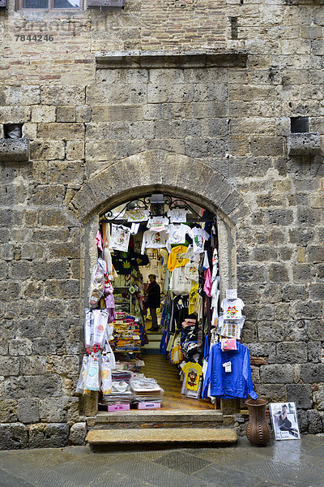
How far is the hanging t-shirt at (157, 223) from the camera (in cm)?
547.5
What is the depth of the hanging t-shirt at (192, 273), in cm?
652.7
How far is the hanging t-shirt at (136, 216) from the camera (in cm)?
548.8
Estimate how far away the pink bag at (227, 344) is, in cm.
488.7
